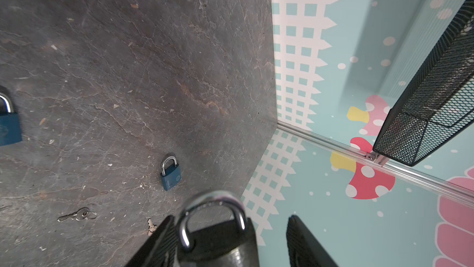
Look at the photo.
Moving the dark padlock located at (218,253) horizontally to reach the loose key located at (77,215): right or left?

Left.

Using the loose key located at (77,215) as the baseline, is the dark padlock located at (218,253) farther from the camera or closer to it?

Closer.

